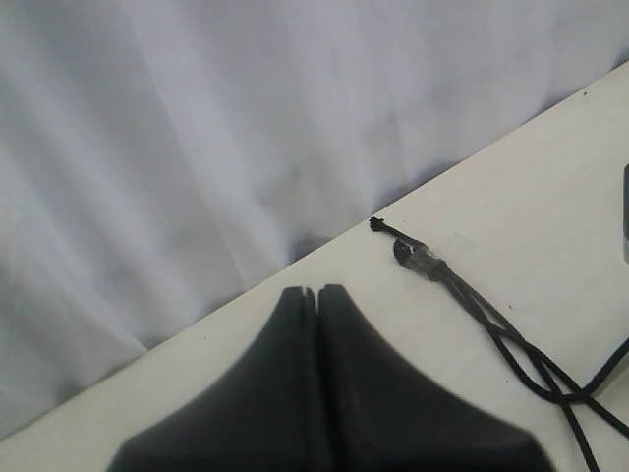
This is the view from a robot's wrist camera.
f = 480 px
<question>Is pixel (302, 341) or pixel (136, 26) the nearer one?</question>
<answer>Pixel (302, 341)</answer>
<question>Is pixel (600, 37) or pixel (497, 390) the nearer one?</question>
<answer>Pixel (497, 390)</answer>
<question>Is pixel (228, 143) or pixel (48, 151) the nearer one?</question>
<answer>Pixel (48, 151)</answer>
